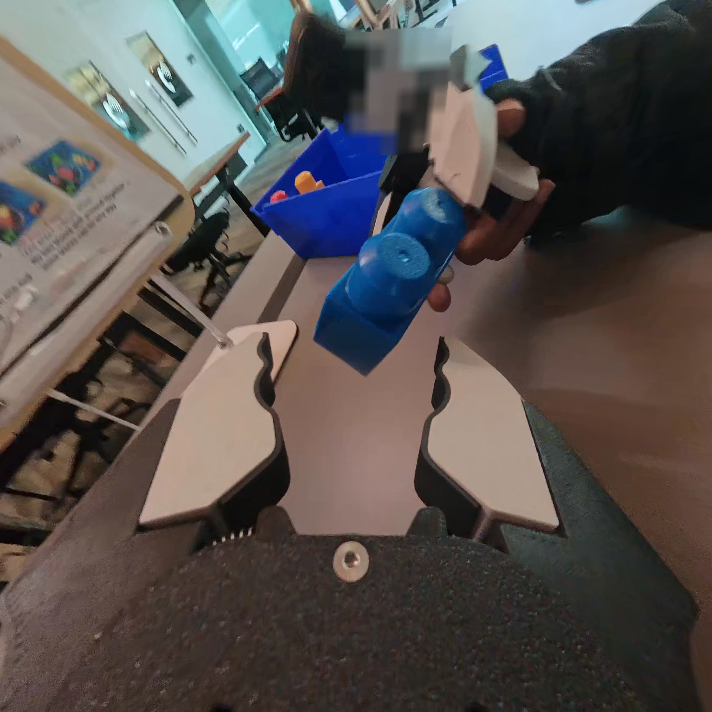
Q1. Say the depth of pixel 423,260.
A1. approx. 101 mm

Q2. Say the depth of pixel 202,128.
A2. approx. 4765 mm

Q3. Say the depth of pixel 302,13.
A3. approx. 163 mm

Q4. Say the depth of pixel 612,260.
A4. approx. 226 mm

